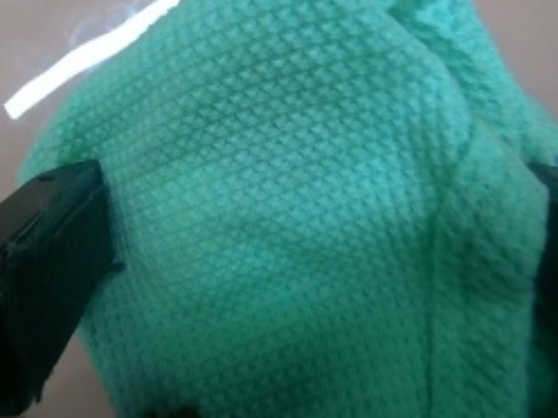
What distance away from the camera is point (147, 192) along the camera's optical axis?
0.090 m

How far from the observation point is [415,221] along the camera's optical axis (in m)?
0.086

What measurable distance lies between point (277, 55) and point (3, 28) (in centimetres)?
6.9

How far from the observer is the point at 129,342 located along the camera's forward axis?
0.094 meters

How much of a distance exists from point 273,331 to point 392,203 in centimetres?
3.2

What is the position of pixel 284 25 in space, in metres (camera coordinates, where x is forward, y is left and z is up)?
(0.080, -0.001, 0.031)

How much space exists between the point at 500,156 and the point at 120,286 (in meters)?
0.072

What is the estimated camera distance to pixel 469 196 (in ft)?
0.267

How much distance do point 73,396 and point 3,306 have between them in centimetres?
6.5

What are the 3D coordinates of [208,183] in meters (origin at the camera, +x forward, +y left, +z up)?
(0.088, 0.013, 0.005)

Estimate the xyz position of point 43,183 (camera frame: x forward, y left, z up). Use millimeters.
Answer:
(83, 40, 4)

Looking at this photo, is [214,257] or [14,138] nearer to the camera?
[214,257]

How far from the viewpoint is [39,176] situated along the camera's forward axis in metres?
0.086

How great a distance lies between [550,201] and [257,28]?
56mm

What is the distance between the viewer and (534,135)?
90mm

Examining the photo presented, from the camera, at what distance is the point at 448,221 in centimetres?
8.3

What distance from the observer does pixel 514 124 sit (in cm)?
8.9

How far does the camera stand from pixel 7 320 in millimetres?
62

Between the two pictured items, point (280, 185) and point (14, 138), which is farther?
point (14, 138)

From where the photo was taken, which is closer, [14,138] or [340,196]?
[340,196]

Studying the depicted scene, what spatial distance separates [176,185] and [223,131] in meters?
0.013
